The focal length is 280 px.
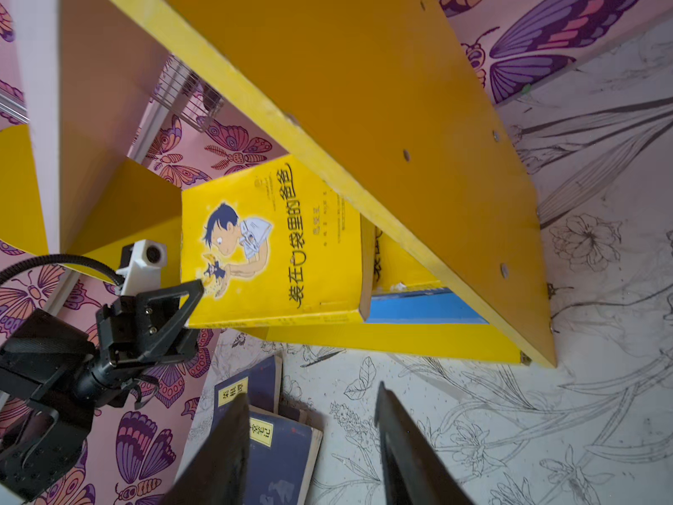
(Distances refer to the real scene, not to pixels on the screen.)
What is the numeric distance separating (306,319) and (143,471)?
0.777 meters

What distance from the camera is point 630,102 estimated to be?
347 mm

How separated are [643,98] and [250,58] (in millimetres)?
456

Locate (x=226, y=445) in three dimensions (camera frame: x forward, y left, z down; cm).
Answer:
(6.9, 2.8, 4.5)

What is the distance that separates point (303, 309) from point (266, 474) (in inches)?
13.59

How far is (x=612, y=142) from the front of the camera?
1.126 feet

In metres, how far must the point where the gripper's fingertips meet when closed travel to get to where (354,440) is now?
0.360

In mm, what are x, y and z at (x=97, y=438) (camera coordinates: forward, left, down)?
(617, 554, 403)

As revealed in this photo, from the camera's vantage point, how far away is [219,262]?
0.914 feet

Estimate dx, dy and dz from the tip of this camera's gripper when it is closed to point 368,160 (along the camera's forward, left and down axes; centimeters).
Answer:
(2.2, -2.2, -8.3)

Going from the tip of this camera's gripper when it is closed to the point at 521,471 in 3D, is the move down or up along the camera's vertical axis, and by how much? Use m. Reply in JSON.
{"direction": "down", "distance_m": 0.137}

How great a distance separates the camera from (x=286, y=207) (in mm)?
250

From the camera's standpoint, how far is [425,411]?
0.355 metres

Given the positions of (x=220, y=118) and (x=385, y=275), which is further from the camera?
(x=220, y=118)

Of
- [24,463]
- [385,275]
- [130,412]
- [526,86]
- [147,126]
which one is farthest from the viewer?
[130,412]

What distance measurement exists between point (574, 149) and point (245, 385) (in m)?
0.632

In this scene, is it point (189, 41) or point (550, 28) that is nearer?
point (189, 41)

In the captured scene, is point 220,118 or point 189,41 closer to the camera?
point 189,41

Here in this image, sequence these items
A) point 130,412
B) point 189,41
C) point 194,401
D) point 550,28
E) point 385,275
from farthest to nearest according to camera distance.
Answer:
point 194,401, point 130,412, point 550,28, point 385,275, point 189,41

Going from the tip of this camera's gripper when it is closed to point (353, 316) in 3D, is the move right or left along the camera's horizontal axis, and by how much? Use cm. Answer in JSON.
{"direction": "right", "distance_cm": 2.1}

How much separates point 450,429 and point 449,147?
288 mm

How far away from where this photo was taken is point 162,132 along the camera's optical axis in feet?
2.138

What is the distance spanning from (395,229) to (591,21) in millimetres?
489

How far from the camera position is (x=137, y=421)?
0.679m

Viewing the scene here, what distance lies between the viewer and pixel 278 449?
0.431 metres

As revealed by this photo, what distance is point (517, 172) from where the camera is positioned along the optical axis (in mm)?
318

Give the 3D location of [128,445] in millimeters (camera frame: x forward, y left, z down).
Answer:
(658, 507, 439)
